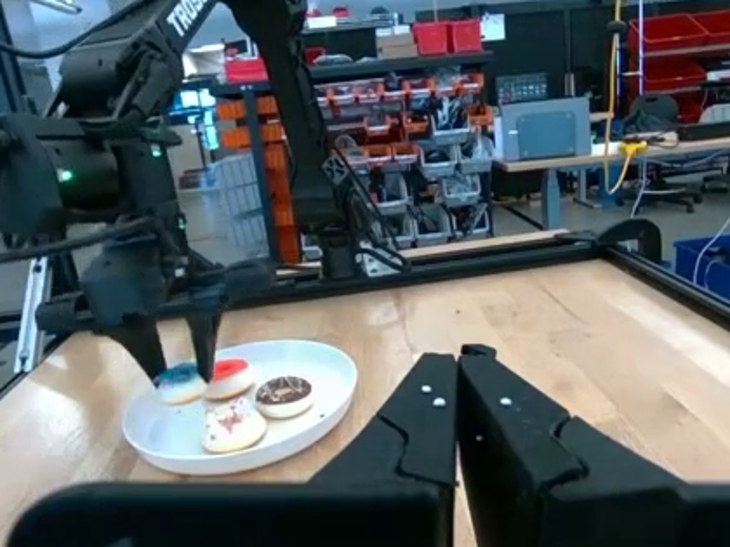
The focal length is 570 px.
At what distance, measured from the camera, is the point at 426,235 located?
6.896 feet

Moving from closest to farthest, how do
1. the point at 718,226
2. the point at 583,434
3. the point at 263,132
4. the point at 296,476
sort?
the point at 583,434 → the point at 296,476 → the point at 263,132 → the point at 718,226

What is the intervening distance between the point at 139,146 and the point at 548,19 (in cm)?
358.8

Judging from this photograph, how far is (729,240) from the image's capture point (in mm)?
2312

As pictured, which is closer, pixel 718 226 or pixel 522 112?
pixel 522 112

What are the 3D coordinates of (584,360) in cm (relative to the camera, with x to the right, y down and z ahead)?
(19.9, 7.8, 49.7)

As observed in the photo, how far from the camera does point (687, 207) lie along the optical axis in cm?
334.0

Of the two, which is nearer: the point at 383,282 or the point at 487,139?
the point at 383,282

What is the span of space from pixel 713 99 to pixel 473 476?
383.3cm

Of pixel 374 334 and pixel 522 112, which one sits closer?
pixel 374 334

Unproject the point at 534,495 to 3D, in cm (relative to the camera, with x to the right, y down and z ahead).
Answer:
(1.9, 2.4, 6.0)

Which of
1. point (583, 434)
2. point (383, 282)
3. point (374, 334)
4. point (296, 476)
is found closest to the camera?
point (583, 434)

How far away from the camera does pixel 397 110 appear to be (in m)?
2.043

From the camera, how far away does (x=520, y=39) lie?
11.266 feet

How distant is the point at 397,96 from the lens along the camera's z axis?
6.631 ft

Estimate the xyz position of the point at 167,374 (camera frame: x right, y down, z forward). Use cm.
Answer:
(-16.1, 8.3, 47.3)

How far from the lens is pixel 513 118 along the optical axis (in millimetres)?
2050

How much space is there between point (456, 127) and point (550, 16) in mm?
1900

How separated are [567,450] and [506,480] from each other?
0.010 meters

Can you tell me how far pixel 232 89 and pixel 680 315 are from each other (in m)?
2.049

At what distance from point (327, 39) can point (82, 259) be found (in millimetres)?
1962

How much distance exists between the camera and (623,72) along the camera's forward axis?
3.430 metres

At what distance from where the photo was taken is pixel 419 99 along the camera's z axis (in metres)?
2.031
